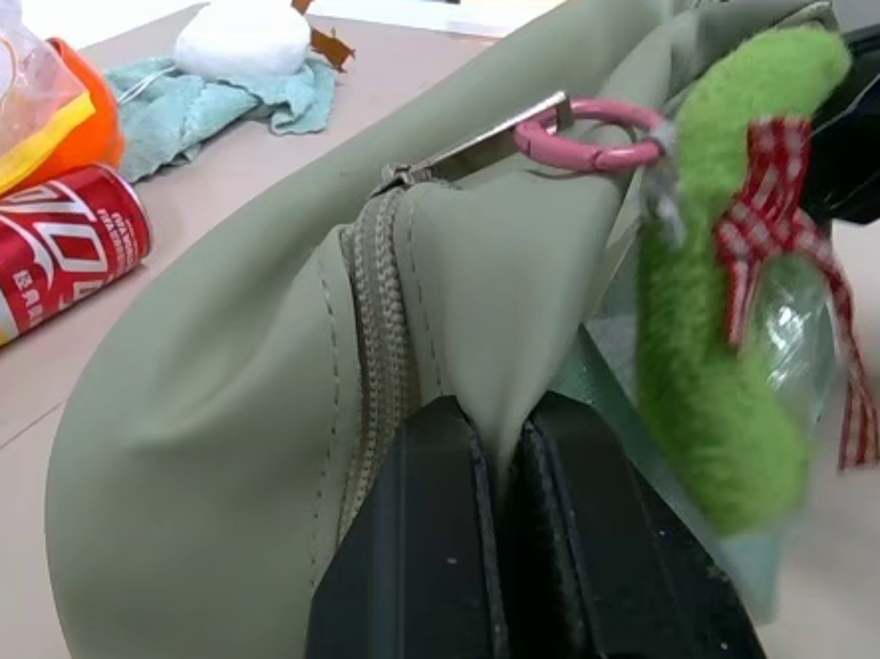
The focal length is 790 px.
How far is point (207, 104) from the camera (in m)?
0.490
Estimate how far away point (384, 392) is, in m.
0.100
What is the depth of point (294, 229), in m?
0.118
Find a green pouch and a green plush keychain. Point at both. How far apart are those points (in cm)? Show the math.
Green pouch: pixel (231, 419), depth ≈ 10.1 cm
Green plush keychain: pixel (739, 449), depth ≈ 11.5 cm
Gap across the image ≈ 7.1 cm
Depth gap = 11.5 − 10.1 = 1.4 cm
Total distance = √(gap across the image² + depth gap²) = √(7.1² + 1.4²) = 7.2 cm
